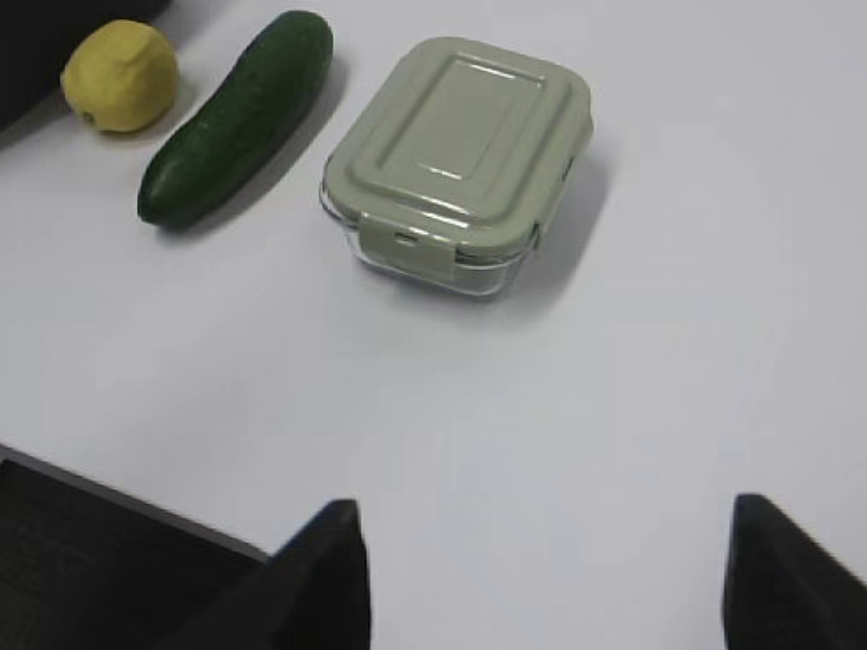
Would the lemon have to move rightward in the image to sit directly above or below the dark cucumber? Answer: yes
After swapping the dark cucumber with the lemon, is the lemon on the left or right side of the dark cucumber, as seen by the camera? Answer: right
